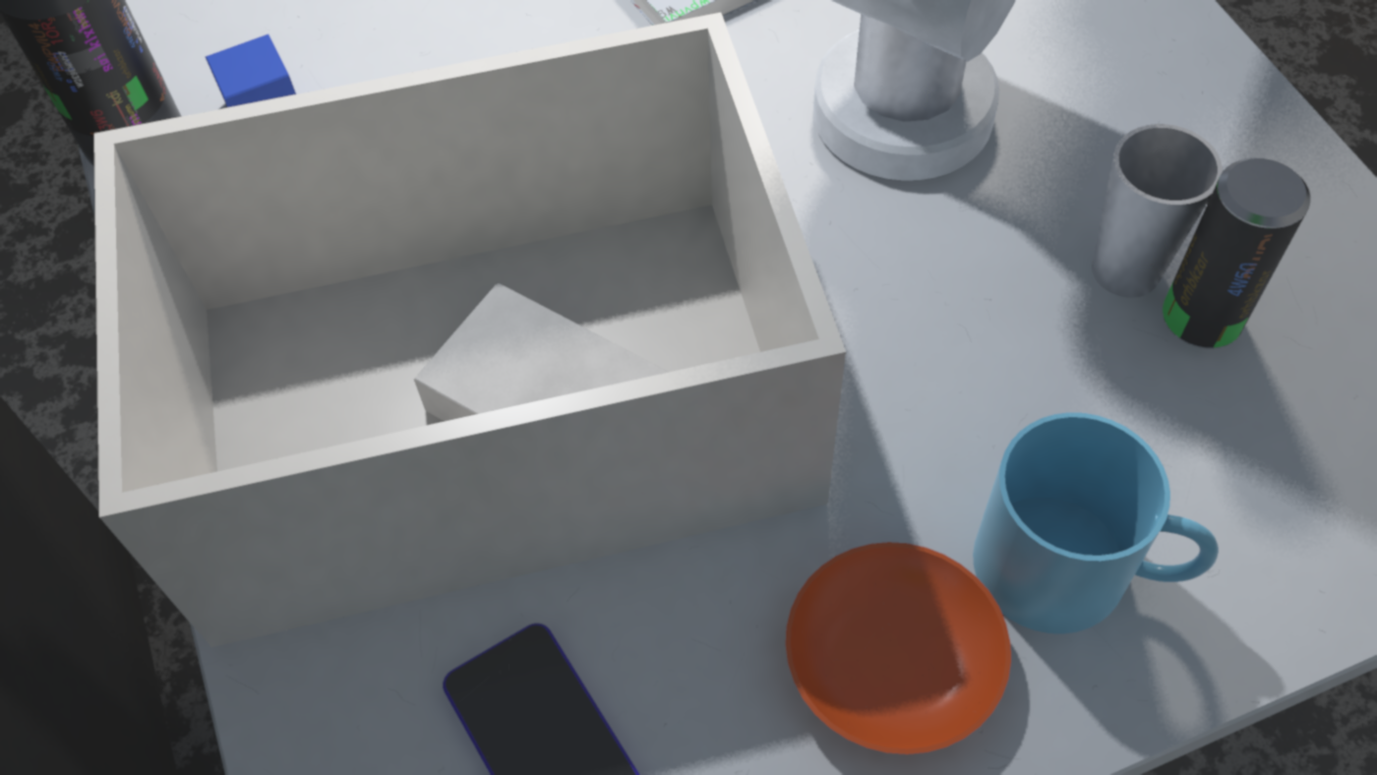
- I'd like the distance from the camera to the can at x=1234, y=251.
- Its depth is about 32 in.
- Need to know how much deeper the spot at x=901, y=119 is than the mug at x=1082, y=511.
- 5 in farther.
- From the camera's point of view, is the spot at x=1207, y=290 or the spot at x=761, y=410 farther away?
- Looks like the spot at x=1207, y=290.
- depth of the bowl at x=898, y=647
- Around 32 in.
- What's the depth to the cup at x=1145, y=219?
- 34 in.
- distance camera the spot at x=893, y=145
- 38 in, roughly.
